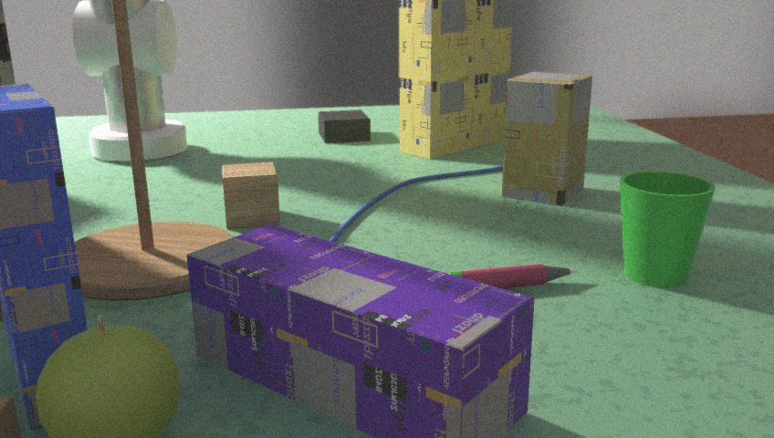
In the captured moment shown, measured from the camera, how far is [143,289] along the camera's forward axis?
566 mm

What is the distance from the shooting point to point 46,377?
36.5cm

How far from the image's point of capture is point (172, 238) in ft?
2.160

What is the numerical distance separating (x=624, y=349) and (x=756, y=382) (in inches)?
3.09

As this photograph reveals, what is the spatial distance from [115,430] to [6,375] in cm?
15.2

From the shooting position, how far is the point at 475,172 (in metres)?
0.900

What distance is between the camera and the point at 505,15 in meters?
1.012

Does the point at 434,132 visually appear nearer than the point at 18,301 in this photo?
No

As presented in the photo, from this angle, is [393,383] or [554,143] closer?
[393,383]

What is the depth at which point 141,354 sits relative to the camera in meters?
0.372

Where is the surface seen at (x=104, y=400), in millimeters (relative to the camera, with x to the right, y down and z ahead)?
(-134, 86, 355)

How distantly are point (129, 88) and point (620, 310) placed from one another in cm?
41.0

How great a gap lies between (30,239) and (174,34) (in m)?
0.689

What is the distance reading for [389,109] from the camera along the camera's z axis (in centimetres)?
131.2

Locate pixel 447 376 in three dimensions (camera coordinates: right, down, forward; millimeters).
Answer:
(29, 75, 357)

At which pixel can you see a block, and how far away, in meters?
[251, 195], 0.717 meters

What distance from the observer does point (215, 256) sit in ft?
1.507

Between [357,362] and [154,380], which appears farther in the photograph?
[357,362]
